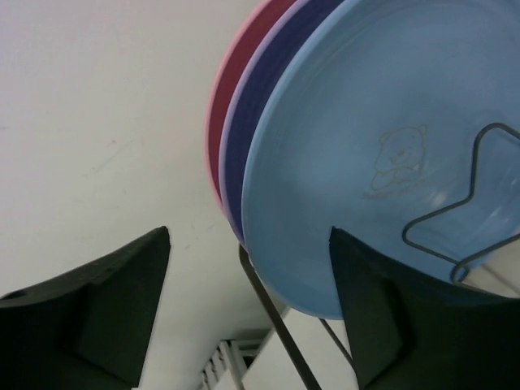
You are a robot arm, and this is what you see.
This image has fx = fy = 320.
For the fingers to line up with the blue plate at (304,16), the hand should shift 2 centimeters to the right.
The gripper's remaining advance to be level with the blue plate at (304,16) is 5 centimeters.
